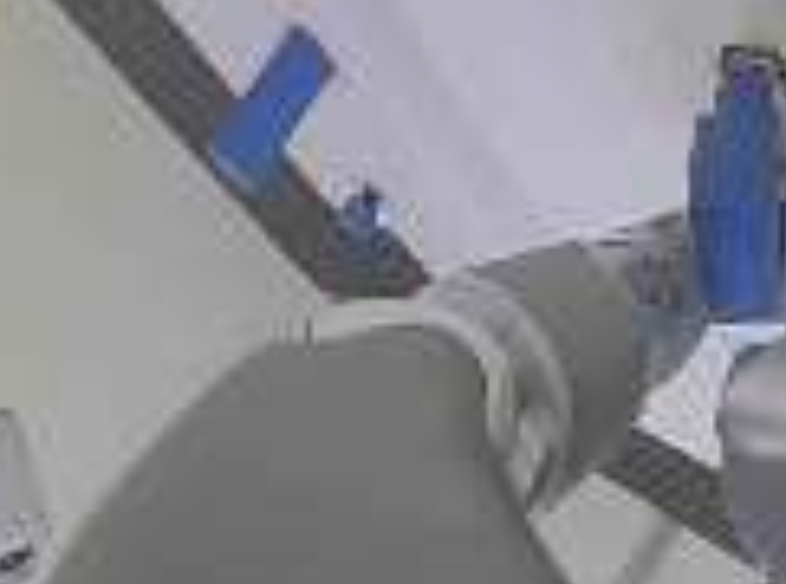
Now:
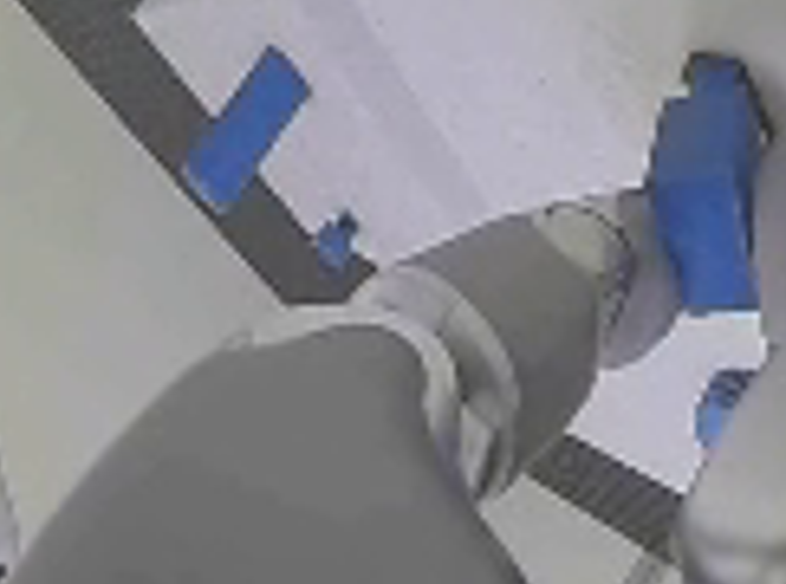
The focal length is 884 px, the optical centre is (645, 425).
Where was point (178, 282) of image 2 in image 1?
[199, 257]
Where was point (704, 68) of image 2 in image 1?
[739, 67]
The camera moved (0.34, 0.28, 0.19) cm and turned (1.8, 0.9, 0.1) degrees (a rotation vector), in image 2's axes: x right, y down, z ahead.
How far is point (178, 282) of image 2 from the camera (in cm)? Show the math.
Match in image 1: (199, 257)
Lens distortion: too large to triangulate
Depth ≈ 130.3 cm
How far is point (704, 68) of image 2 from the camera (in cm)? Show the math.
Match in image 1: (739, 67)
Lens distortion: too large to triangulate
Depth ≈ 11.9 cm
